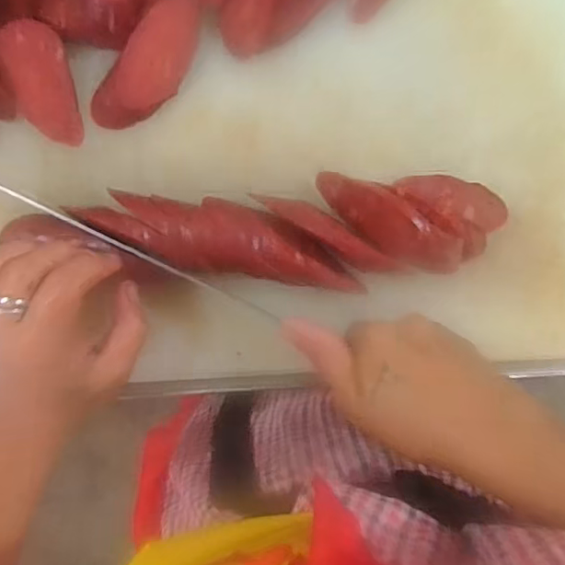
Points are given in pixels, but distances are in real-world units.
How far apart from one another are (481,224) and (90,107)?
0.825 ft

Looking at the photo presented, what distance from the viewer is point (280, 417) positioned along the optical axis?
0.427 metres

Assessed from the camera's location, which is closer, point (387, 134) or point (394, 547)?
point (394, 547)

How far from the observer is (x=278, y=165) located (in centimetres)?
34.0

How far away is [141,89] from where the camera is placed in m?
0.331

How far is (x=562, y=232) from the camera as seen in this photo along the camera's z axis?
0.364m

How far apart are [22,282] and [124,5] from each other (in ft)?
0.562

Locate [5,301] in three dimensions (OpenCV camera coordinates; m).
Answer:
(-0.138, 0.009, 0.273)

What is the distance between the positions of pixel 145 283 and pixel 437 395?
0.174 m

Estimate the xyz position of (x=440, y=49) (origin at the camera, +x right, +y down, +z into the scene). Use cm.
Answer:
(9.6, -14.3, 33.1)

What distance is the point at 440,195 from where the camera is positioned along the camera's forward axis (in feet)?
1.115

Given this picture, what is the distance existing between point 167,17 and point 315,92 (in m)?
0.098

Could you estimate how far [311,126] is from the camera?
0.337 m

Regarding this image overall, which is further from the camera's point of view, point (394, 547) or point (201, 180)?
point (201, 180)

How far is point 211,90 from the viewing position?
1.111 feet

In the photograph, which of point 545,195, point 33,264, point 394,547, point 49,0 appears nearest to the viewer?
point 394,547

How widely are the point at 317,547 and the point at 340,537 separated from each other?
1.5 cm

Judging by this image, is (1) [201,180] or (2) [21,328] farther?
(1) [201,180]

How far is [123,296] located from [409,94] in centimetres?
21.0

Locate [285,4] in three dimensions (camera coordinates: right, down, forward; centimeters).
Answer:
(0.2, -16.7, 32.2)

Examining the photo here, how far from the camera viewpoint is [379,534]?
0.254 m

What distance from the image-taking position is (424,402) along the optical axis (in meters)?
0.276

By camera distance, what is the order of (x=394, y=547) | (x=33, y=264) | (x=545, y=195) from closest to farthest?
(x=394, y=547), (x=33, y=264), (x=545, y=195)
